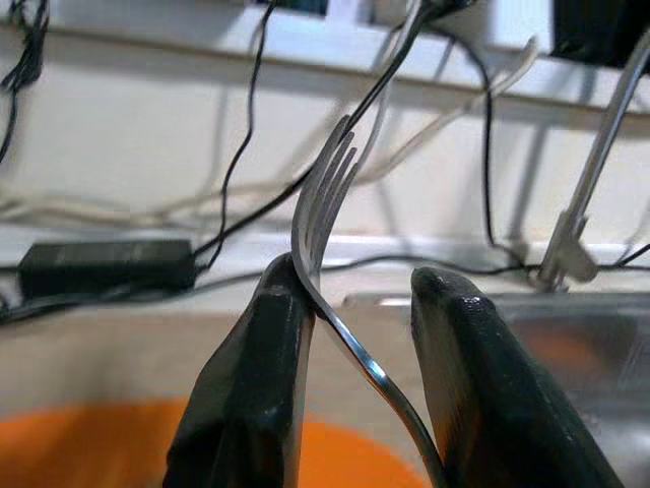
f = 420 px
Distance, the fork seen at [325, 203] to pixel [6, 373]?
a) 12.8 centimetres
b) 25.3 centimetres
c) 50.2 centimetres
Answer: b
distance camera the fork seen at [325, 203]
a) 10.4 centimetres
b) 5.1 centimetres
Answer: a
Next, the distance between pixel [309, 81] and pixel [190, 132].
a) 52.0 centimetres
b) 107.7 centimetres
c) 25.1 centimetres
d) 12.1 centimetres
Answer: d
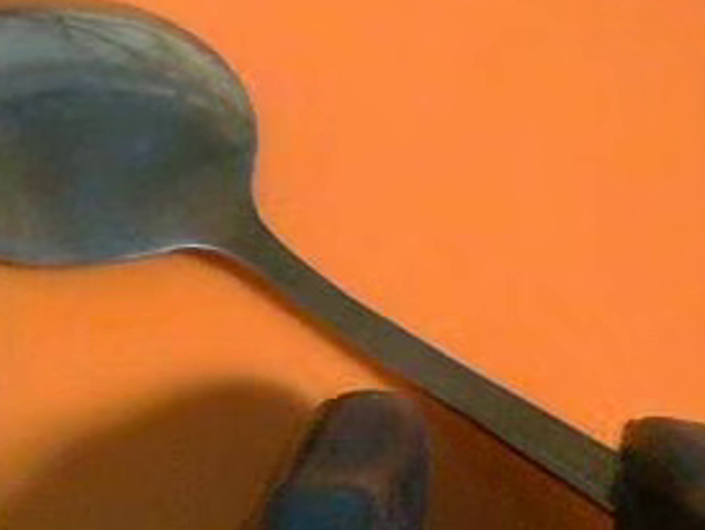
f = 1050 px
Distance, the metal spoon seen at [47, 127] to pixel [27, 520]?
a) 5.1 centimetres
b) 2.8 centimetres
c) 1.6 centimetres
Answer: a
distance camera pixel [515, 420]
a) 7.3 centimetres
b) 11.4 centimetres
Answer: b
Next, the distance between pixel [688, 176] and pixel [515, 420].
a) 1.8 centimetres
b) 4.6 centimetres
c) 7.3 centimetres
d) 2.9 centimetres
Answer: b
